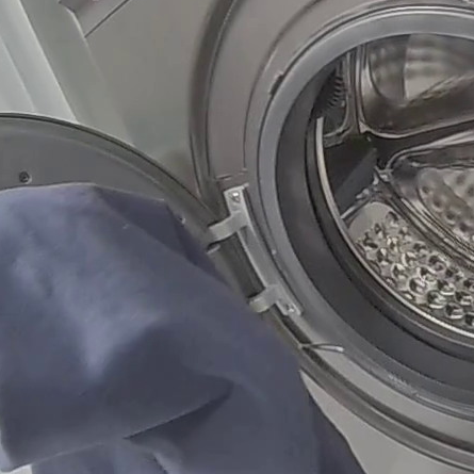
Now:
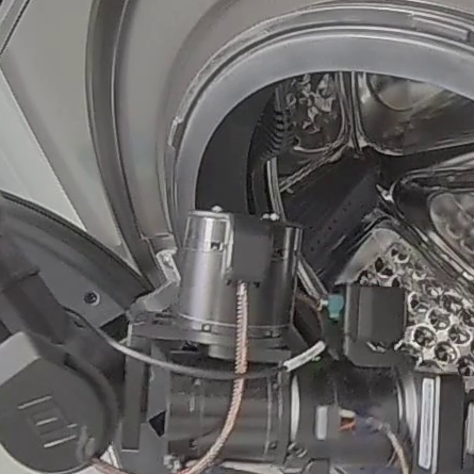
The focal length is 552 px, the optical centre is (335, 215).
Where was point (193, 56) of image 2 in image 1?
[296, 27]
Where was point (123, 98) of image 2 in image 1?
[221, 61]
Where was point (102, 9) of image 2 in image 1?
out of view
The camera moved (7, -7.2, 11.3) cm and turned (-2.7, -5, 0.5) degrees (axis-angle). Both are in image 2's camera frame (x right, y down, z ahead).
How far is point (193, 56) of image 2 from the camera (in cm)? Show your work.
Same point in image 1: (296, 27)
Lens distortion: too large to triangulate
Depth ≈ 24.8 cm
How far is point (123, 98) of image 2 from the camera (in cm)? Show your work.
Same point in image 1: (221, 61)
Lens distortion: too large to triangulate
Depth ≈ 30.7 cm
